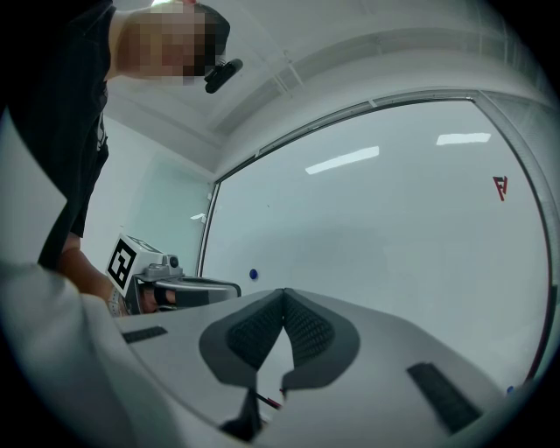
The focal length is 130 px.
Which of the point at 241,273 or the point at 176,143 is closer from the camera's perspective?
the point at 241,273

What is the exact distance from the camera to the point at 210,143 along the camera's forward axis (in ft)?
6.706

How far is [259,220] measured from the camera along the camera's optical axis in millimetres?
429

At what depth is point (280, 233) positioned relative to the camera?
36.3 cm

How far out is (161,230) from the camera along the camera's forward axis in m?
1.194

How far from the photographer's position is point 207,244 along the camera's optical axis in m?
0.609

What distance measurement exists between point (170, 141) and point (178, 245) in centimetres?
161.2

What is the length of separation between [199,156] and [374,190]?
97.83 inches

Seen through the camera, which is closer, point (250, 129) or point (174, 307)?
point (174, 307)

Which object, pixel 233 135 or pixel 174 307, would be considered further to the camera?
pixel 233 135

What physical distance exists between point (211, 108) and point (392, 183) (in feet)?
9.460

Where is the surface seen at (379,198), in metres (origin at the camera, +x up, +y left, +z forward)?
(0.052, -0.206, 0.237)

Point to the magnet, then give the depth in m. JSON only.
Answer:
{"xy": [252, 274], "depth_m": 0.375}

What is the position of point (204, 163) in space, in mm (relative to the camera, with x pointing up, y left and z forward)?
(993, 1268, 1908)

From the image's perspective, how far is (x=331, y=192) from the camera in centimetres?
30.8

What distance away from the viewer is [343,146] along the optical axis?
32.1 centimetres

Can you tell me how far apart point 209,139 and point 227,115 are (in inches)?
21.04

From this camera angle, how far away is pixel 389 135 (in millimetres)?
246
